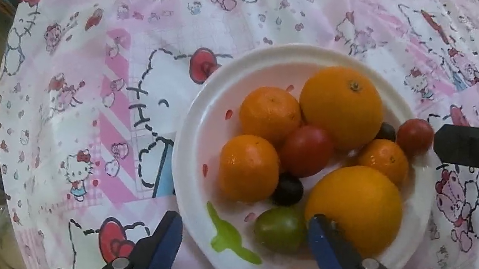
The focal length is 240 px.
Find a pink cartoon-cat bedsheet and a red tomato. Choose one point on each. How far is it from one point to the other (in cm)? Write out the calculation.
Pink cartoon-cat bedsheet: at (120, 32), depth ~ 18.8 cm
Red tomato: at (306, 151), depth ~ 14.3 cm
Gap in the image plane ~ 20.1 cm
Depth gap = 18.8 - 14.3 = 4.5 cm
Distance = sqrt(gap in the image plane**2 + depth gap**2) = sqrt(20.1**2 + 4.5**2) = 20.6 cm
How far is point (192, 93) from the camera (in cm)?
18.4
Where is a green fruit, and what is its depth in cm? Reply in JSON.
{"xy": [280, 229], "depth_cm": 13.9}
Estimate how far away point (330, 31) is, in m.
0.209
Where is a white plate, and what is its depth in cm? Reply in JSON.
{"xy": [286, 66], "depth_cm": 18.5}
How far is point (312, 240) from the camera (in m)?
0.109
